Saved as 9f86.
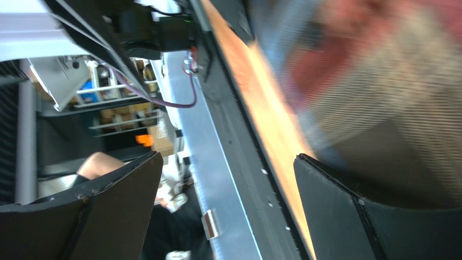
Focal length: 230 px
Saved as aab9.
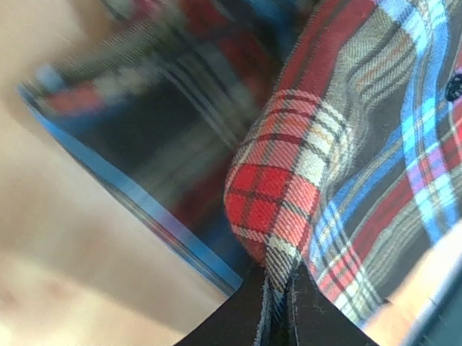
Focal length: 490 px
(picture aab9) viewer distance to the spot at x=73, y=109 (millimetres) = 210
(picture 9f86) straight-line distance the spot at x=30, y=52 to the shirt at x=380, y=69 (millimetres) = 448
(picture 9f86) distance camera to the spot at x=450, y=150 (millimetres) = 110
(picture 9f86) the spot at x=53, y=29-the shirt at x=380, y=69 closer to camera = shirt at x=380, y=69
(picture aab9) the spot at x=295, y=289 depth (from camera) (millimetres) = 107
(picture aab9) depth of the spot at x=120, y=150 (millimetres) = 220
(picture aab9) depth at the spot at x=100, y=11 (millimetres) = 209
